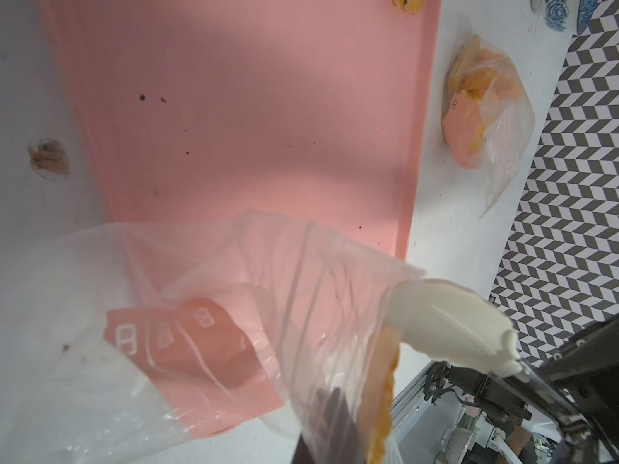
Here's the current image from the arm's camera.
From which side should air be blown at the bag seen at 488,116 to move it away from the photo's middle, left or right?
left

From the viewpoint of someone looking back toward the camera, is the bag seen at 488,116 on their left or right?
left

